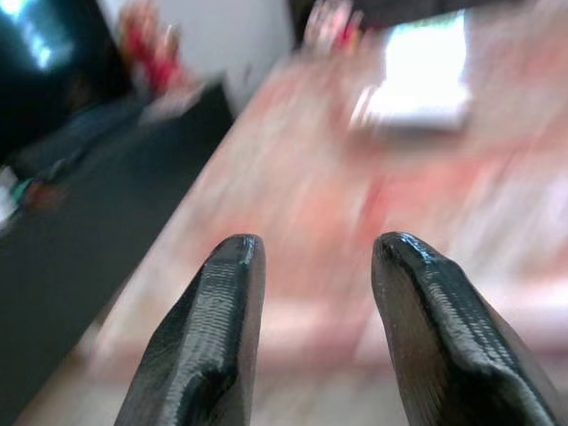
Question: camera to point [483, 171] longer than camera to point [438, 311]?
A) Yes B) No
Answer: A)

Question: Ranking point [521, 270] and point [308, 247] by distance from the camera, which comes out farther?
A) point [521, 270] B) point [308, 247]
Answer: B)

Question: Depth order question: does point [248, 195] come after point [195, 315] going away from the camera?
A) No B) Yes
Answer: B)

